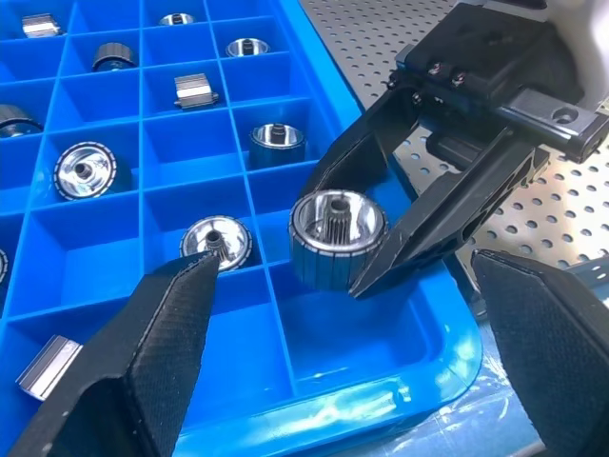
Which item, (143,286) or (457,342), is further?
(457,342)

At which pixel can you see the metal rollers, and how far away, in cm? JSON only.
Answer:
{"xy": [337, 238], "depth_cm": 13.5}

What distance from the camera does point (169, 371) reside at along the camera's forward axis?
72mm

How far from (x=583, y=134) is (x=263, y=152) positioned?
0.153 m

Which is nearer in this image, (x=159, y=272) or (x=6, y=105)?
(x=159, y=272)

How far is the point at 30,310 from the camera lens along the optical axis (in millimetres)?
159

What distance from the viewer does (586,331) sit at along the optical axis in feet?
0.212

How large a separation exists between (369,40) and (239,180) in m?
0.288

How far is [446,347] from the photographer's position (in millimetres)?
132

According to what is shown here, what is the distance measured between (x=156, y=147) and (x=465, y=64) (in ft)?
0.578

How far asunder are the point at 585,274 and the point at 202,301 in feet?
0.730

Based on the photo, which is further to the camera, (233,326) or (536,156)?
(233,326)

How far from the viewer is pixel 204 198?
19.6 centimetres

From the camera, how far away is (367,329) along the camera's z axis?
0.589ft

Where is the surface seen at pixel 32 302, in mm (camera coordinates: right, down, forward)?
(-121, 32, 163)

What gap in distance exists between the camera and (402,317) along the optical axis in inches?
6.33

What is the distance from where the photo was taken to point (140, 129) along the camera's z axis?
0.685ft

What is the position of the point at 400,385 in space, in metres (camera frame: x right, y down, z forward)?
(0.031, 0.051, 0.124)
